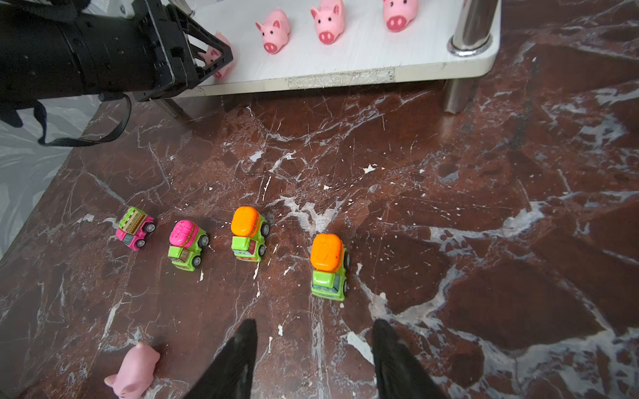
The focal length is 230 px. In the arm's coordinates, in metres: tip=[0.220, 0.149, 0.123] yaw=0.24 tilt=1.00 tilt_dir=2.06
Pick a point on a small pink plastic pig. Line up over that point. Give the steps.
Small pink plastic pig: at (276, 28)
Spot straight below the gripper: (358, 328)
Gap right in the image ≈ -0.046 m
Gap up in the image ≈ 0.286 m
Image right, in the arm's axes = (cos(yaw), sin(yaw)) = (cos(0.24), sin(0.24)) = (0.971, 0.238)
Image up, in the arm's axes = (-sin(yaw), cos(yaw)) = (-0.238, 0.971)
Move = gap right × image right + gap up × image up = -0.046 × (0.971, 0.238) + 0.286 × (-0.238, 0.971) = (-0.113, 0.267) m
New position = tip + move = (0.220, 0.149) + (-0.113, 0.267) = (0.107, 0.416) m
Length of the move = √((-0.113)² + 0.267²) = 0.290 m
Lined up before moving (within 0.02 m)? 0.290 ≥ 0.02, so no
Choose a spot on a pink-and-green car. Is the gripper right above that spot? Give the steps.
Pink-and-green car: at (136, 225)
Spot straight below the gripper: (358, 328)
Gap right in the image ≈ -0.282 m
Gap up in the image ≈ 0.117 m
Image right, in the arm's axes = (cos(yaw), sin(yaw)) = (cos(0.24), sin(0.24)) = (0.971, 0.238)
Image up, in the arm's axes = (-sin(yaw), cos(yaw)) = (-0.238, 0.971)
Move = gap right × image right + gap up × image up = -0.282 × (0.971, 0.238) + 0.117 × (-0.238, 0.971) = (-0.302, 0.046) m
New position = tip + move = (0.220, 0.149) + (-0.302, 0.046) = (-0.082, 0.195) m
Length of the move = √((-0.302)² + 0.046²) = 0.305 m
Lined up (within 0.02 m)? 0.305 ≥ 0.02, so no
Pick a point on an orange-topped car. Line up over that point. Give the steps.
Orange-topped car: at (249, 226)
Spot straight below the gripper: (358, 328)
Gap right in the image ≈ -0.094 m
Gap up in the image ≈ 0.086 m
Image right, in the arm's axes = (cos(yaw), sin(yaw)) = (cos(0.24), sin(0.24)) = (0.971, 0.238)
Image up, in the arm's axes = (-sin(yaw), cos(yaw)) = (-0.238, 0.971)
Move = gap right × image right + gap up × image up = -0.094 × (0.971, 0.238) + 0.086 × (-0.238, 0.971) = (-0.112, 0.061) m
New position = tip + move = (0.220, 0.149) + (-0.112, 0.061) = (0.108, 0.210) m
Length of the move = √((-0.112)² + 0.061²) = 0.128 m
Lined up before moving (within 0.02 m)? 0.128 ≥ 0.02, so no
